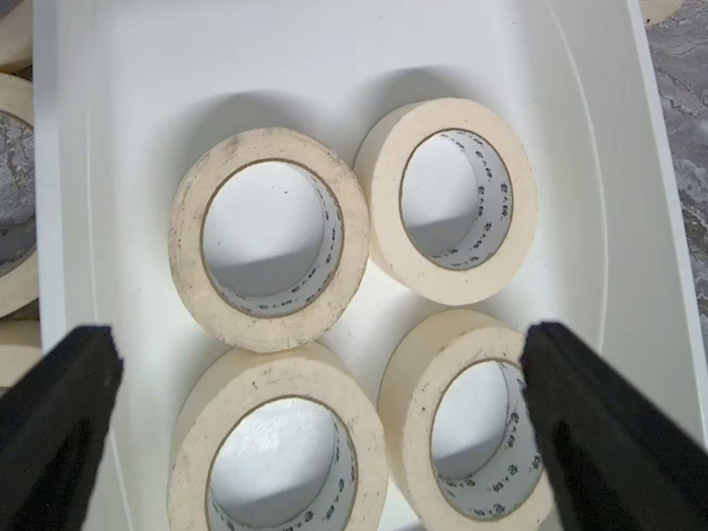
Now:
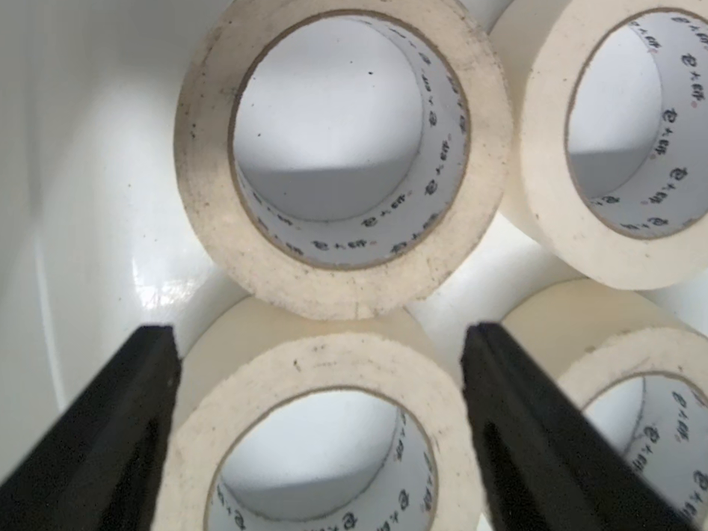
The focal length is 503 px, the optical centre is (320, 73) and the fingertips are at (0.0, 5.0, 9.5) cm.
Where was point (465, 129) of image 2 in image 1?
[340, 218]
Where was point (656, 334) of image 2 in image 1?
[483, 332]
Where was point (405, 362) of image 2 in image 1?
[323, 373]
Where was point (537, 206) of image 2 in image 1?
[390, 259]
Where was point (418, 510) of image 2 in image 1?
[349, 485]
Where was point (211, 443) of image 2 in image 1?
[205, 447]
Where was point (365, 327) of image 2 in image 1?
[295, 353]
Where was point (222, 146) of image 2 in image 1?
[197, 250]
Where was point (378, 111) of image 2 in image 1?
[294, 216]
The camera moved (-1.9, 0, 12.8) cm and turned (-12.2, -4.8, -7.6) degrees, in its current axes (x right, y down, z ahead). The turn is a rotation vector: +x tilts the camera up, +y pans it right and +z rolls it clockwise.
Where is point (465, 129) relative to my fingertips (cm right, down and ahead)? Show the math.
In image 1: (340, 218)
Lens distortion: small
Corrected for the turn = (340, 218) rotated by (12.2, 4.8, 7.6) degrees = (369, 112)
Disparity in x = 369 - 465 = -96 px
Pixels from centre = 369 - 320 = 49 px
Depth = (focal length × move right - pixels from centre × move ahead) / disparity = (503 × (-1.9) - 49 × 12.8) / (-96) = (-955.7 - 627.2) / (-96) = -1582.9 / (-96) = 16.5 cm
Right of the camera = (x - centre x) × depth / focal length = (465 - 320) × 16.5 / 503 = 4.8 cm
Down from the camera = (y - centre y) × depth / focal length = (129 - 73) × 16.5 / 503 = 1.8 cm
From the fingertips = (right, down, depth) - fingertips = (4.8, 1.8, 16.5) - (0.0, 5.0, 9.5) = (4.8, -3.2, 7.0) cm
If I closed now, would that point be between the fingertips? no
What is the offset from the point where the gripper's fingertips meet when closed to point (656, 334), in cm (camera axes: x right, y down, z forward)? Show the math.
In image 1: (483, 332)
Lens distortion: small
Corrected for the turn = (483, 332) rotated by (12.2, 4.8, 7.6) degrees = (488, 234)
Disparity in x = 488 - 656 = -168 px
Pixels from centre = 488 - 320 = 168 px
Depth = (focal length × move right - pixels from centre × move ahead) / disparity = (503 × (-1.9) - 168 × 12.8) / (-168) = (-955.7 - 2150.4) / (-168) = -3106.1 / (-168) = 18.5 cm
Right of the camera ≈ 12.4 cm
Down from the camera ≈ 9.0 cm
From the fingertips = (right, down, depth) - fingertips = (12.4, 9.0, 18.5) - (0.0, 5.0, 9.5) = (12.4, 4.0, 9.0) cm
If I closed now, would that point be between the fingertips? no
